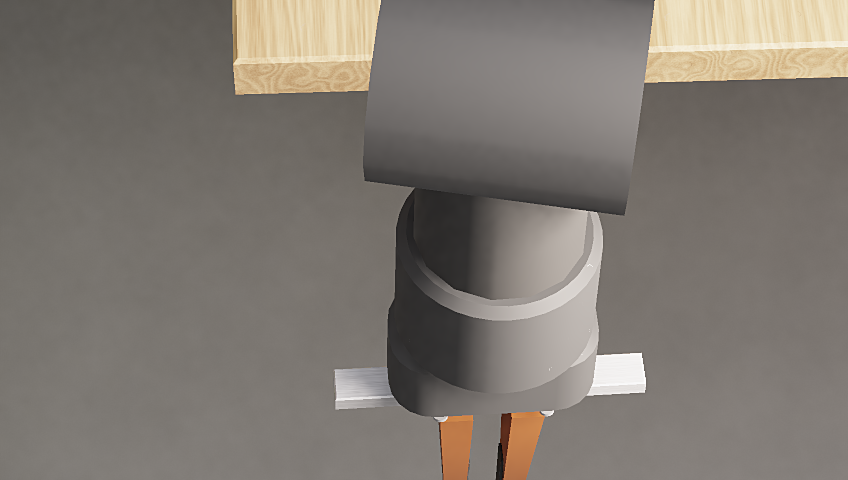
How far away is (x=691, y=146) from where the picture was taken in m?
1.956

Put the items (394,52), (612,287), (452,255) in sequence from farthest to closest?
(612,287)
(452,255)
(394,52)

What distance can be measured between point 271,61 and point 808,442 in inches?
27.89

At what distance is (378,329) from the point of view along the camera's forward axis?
6.187 ft

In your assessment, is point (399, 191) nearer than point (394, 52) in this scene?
No

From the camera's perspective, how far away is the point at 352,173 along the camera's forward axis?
1.942 meters

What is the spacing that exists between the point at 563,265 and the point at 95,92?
3.877ft

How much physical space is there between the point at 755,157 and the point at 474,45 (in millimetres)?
1219

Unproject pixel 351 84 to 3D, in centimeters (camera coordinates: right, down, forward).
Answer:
(-3.3, -7.1, 127.7)

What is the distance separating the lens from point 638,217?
1929mm

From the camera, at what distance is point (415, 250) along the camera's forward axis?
836mm

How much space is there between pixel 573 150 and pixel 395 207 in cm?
117.5

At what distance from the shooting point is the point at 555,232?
2.649 feet

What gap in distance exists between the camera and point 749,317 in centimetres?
189.5

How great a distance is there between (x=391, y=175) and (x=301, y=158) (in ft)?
3.849

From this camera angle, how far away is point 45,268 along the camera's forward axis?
190.3 centimetres

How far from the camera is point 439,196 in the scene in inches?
31.52

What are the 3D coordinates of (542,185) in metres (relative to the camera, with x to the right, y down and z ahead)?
(0.032, -0.015, 0.767)

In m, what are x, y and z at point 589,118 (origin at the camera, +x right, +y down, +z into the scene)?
(0.044, -0.032, 0.752)

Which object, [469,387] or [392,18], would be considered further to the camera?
[469,387]

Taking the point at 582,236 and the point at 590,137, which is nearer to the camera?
the point at 590,137

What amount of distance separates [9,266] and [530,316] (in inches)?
44.17

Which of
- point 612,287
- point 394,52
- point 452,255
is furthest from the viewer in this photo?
point 612,287
